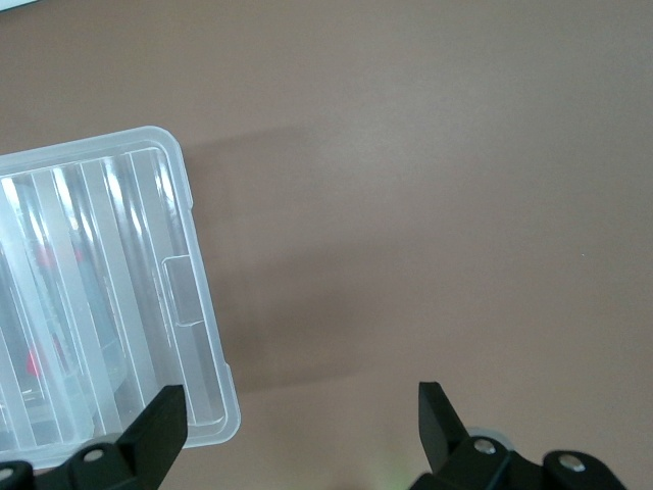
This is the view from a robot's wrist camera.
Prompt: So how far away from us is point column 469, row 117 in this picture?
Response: 0.601 metres from the camera.

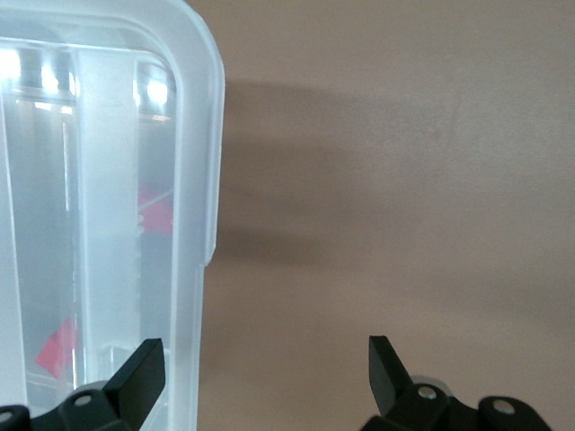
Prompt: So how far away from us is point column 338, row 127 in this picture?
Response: 0.298 metres from the camera.

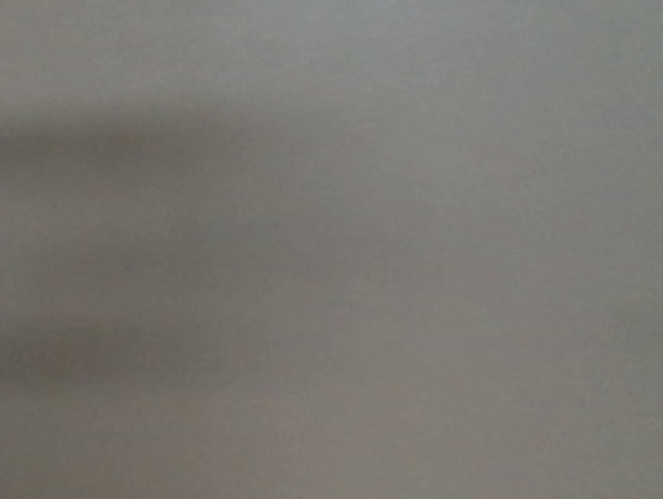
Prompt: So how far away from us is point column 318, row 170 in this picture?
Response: 0.397 metres from the camera.

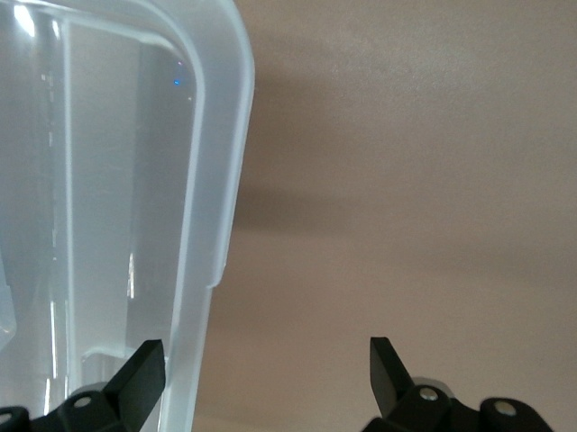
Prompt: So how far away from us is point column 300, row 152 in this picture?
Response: 0.291 metres from the camera.

